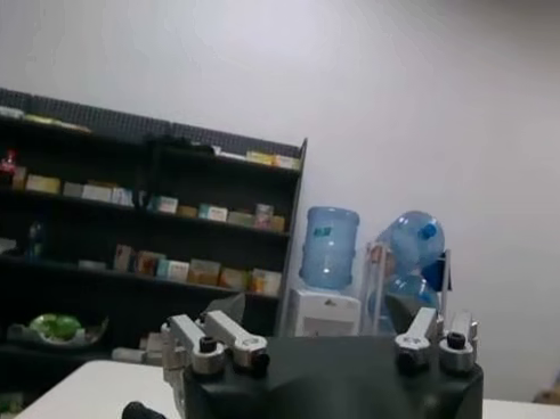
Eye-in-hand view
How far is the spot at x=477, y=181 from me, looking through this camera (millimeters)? 2213 mm
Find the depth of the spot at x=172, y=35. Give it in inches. 84 in
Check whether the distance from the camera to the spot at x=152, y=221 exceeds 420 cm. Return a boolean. false
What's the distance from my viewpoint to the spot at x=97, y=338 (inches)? 70 in
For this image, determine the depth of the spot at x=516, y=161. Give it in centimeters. 225 cm
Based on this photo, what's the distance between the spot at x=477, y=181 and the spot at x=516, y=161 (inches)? 12 in
